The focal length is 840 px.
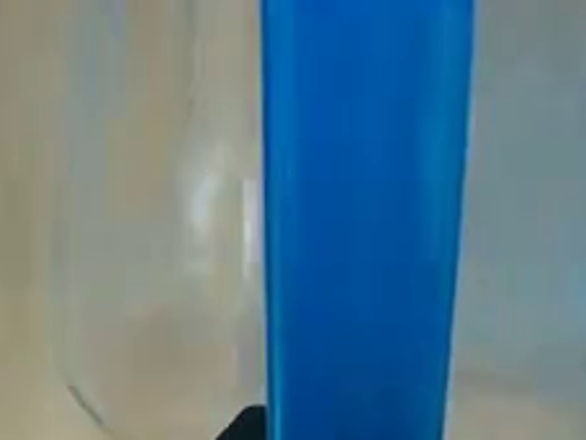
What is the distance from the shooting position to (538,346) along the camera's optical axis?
23.1 cm

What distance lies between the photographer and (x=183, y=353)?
0.941 feet

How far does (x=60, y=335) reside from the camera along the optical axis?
0.315 m

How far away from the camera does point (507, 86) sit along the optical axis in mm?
242

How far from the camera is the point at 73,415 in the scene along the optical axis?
30.8 centimetres

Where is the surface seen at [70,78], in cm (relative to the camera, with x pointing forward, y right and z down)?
(32.7, -8.6, -5.4)

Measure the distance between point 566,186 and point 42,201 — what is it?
0.642 ft

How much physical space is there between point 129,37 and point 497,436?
19.0 cm

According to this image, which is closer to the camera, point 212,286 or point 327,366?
point 327,366

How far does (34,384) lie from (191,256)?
89 mm

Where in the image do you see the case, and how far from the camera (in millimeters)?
(366, 238), 60 millimeters

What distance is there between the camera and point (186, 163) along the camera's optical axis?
0.964 ft

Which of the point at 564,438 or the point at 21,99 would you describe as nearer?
the point at 564,438

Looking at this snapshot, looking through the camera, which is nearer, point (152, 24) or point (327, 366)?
point (327, 366)

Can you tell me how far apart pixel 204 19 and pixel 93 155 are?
6.5cm

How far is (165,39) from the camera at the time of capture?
304mm

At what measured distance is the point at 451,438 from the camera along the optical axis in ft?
0.791

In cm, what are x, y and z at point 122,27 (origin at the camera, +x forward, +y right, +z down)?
(31.5, -6.3, -7.0)
